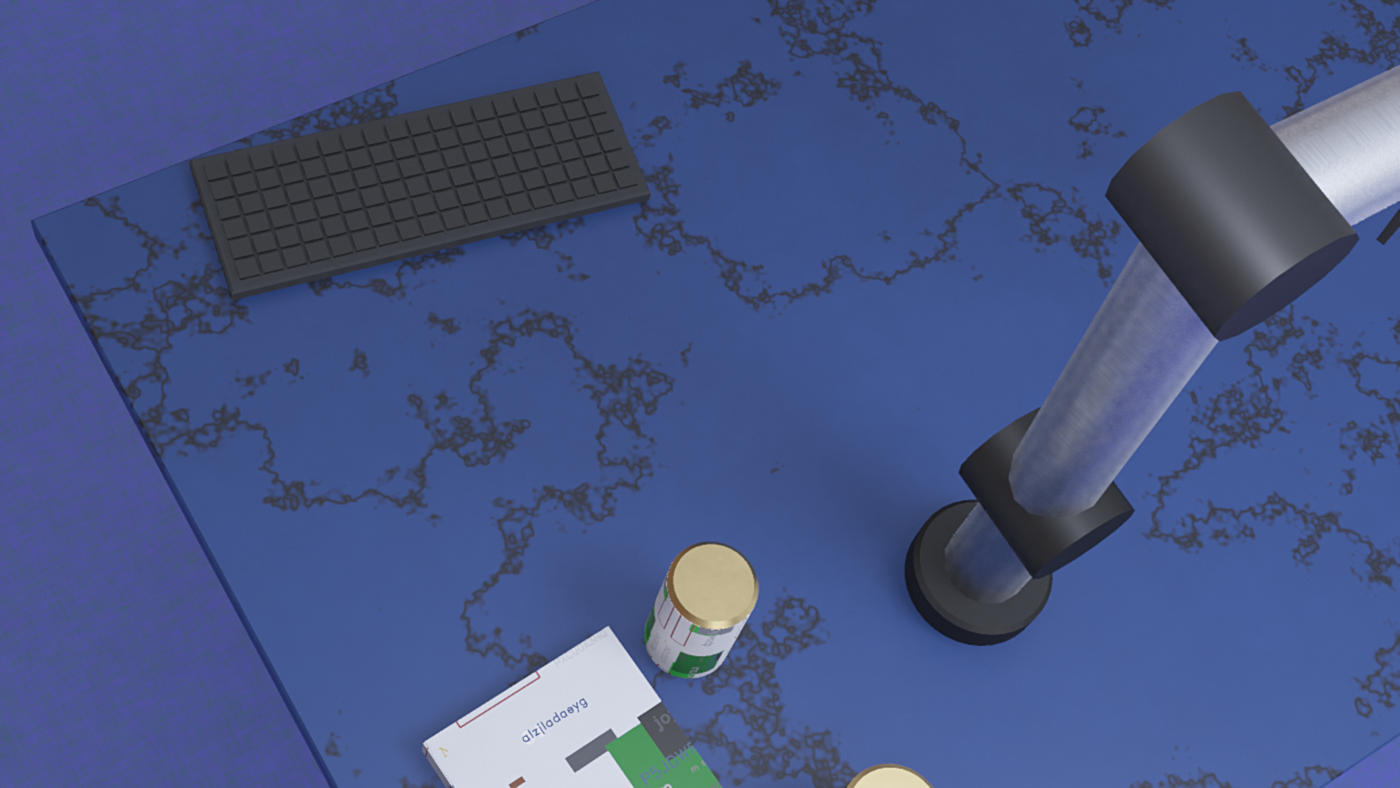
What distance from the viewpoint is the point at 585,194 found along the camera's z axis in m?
1.58

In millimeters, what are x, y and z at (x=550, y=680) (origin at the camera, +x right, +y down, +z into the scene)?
(-110, 210, 1379)

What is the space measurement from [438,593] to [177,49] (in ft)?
4.12

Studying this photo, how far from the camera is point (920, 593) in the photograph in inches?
57.29

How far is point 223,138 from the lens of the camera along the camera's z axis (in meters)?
2.37

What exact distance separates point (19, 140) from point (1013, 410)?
1372 mm

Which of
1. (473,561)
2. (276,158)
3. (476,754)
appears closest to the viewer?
(476,754)

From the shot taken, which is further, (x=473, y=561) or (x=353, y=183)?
(x=353, y=183)

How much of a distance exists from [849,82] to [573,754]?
67.8cm

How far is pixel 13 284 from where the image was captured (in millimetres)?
2234

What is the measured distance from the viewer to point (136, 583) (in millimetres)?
2099

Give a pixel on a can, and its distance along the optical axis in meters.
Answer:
(700,609), 1.316 meters

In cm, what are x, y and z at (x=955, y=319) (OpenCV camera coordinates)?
(21.8, -6.4, 160.3)

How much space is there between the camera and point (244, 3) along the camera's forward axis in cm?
246.7

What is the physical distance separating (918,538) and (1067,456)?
0.945ft

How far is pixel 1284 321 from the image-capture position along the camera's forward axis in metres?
1.66

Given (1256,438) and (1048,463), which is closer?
(1048,463)

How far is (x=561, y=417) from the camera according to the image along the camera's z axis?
4.919 feet
